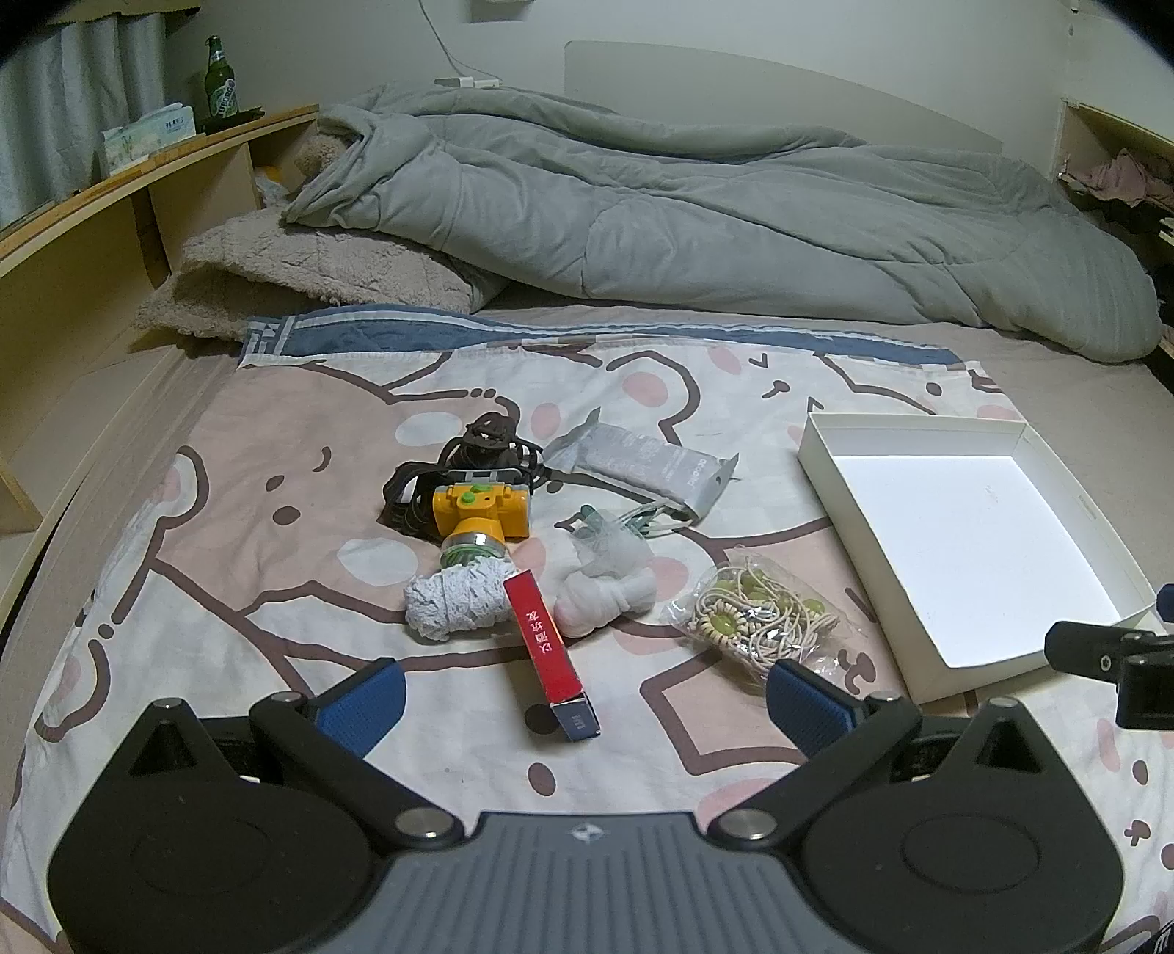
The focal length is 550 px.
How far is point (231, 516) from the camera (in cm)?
40.0
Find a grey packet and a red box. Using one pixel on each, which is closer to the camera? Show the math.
Grey packet: at (617, 455), depth ≈ 46.4 cm
Red box: at (569, 700), depth ≈ 27.3 cm
Depths: 27.3 < 46.4
Answer: red box
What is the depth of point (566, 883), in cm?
5.1
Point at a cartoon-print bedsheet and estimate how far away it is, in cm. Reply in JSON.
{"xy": [258, 574], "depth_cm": 36.2}
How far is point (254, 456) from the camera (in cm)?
45.5
